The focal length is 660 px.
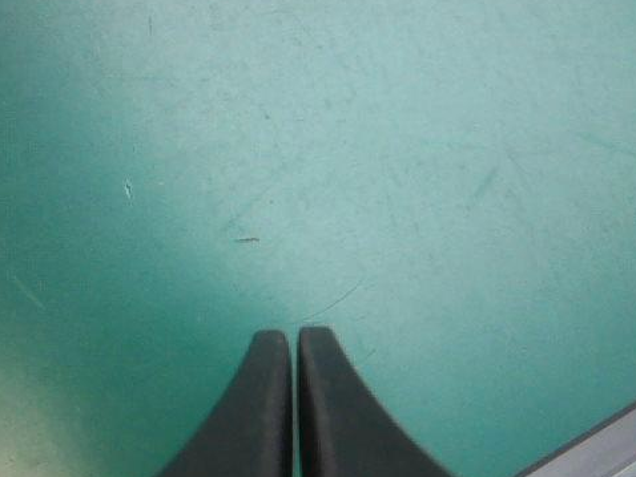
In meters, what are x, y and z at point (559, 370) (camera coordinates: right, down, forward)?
(0.094, 0.051, 0.268)

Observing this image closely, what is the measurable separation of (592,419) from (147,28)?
0.237m

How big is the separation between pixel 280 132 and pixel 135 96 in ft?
0.200

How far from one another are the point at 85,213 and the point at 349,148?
109 millimetres

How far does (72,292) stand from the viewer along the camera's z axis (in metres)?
0.252

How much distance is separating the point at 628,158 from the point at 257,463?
25.3cm

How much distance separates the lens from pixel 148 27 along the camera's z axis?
267 millimetres

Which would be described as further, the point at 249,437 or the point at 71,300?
the point at 71,300

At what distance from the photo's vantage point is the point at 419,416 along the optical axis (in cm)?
26.0

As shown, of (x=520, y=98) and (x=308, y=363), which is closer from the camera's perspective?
(x=308, y=363)

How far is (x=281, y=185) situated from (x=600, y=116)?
0.138 meters

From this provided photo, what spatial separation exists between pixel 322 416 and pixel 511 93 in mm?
225

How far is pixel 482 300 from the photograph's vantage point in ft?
0.880

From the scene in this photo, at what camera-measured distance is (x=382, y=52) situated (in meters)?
0.276

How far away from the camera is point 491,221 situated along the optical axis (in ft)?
0.894

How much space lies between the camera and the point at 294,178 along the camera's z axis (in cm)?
26.6

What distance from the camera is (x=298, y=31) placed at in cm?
27.3

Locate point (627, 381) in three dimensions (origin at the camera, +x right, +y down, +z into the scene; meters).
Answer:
(0.121, 0.056, 0.270)

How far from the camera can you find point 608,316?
27.3 cm

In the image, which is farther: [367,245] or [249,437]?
[367,245]

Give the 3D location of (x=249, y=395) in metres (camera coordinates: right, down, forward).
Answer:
(-0.010, 0.022, 0.092)
